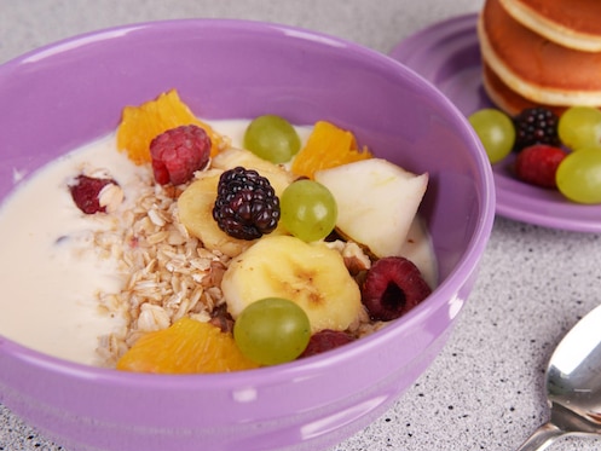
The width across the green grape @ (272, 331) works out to 0.020 meters.
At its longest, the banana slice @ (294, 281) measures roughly 0.038 meters.
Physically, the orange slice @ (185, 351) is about 0.037 meters in length.
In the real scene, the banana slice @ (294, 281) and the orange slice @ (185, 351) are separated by 0.041 meters, point to point.
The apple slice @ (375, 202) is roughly 0.027 meters across.
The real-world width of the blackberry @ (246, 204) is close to 0.019 meters.
